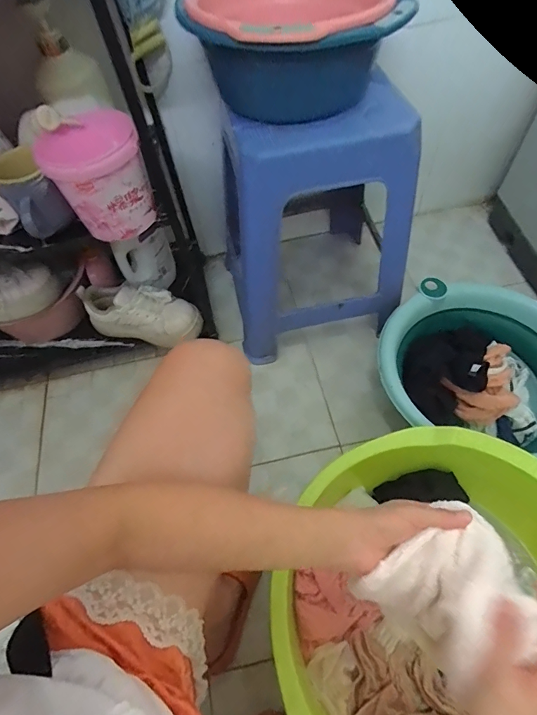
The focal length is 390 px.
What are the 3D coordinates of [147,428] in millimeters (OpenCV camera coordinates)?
(-127, 74, 411)

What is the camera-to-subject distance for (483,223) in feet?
3.447

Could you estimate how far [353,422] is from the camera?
833mm

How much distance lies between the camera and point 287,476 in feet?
2.478

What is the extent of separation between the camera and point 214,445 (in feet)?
1.387

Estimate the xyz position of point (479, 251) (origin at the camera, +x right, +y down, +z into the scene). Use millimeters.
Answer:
(548, -277, 1018)

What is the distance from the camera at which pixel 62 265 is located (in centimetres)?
81.8

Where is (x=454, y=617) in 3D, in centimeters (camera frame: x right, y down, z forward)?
(16.0, 22.3, 33.6)

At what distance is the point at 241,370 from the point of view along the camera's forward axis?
0.450m

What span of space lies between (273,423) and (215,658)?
0.390 metres

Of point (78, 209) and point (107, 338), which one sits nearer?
point (78, 209)

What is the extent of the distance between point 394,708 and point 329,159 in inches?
28.60

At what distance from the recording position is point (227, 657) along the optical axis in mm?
600

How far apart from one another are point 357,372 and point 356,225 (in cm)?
44.9

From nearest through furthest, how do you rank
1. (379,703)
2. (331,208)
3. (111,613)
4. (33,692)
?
(33,692) < (111,613) < (379,703) < (331,208)

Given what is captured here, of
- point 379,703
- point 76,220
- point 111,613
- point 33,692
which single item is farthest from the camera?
point 76,220

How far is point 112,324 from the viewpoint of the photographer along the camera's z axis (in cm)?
80.6

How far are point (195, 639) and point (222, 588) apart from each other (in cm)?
16.4

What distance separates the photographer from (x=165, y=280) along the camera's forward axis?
90.2 centimetres

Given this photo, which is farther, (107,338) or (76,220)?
(107,338)

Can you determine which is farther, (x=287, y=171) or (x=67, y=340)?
(x=67, y=340)

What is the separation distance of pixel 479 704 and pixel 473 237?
101.7 cm

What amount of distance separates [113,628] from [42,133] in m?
0.606
